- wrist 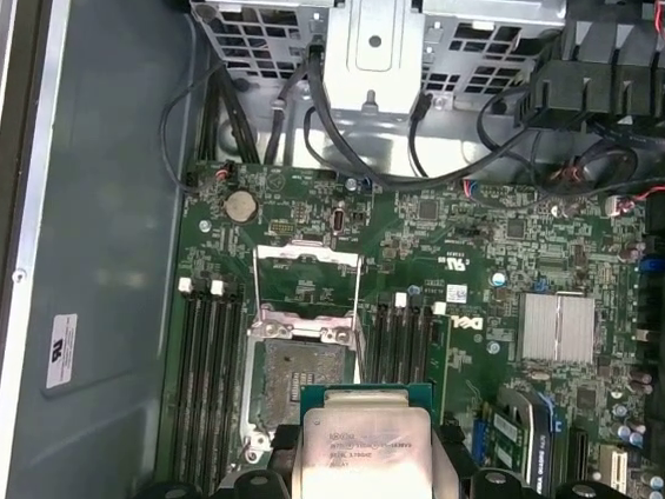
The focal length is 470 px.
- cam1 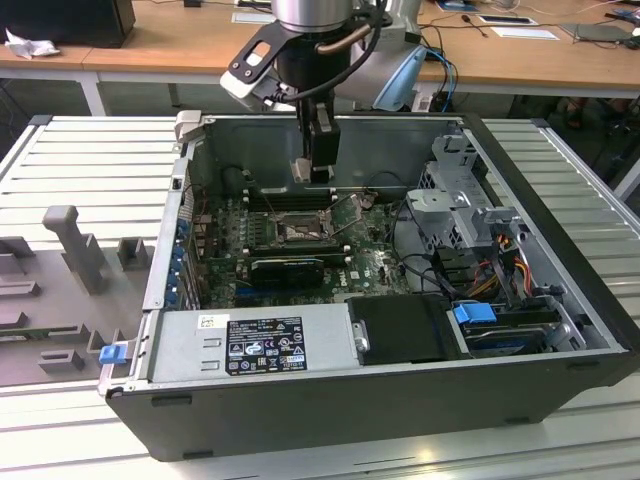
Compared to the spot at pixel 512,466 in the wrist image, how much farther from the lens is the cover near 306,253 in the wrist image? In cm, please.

Around 7.5 centimeters, I think.

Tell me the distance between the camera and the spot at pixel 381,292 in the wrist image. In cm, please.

28.3 centimeters.

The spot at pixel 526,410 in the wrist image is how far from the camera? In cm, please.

Roughly 23.2 centimeters from the viewpoint.

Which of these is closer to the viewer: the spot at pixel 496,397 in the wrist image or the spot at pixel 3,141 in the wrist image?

It's the spot at pixel 3,141 in the wrist image.

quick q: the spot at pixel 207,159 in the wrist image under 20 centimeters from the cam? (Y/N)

N

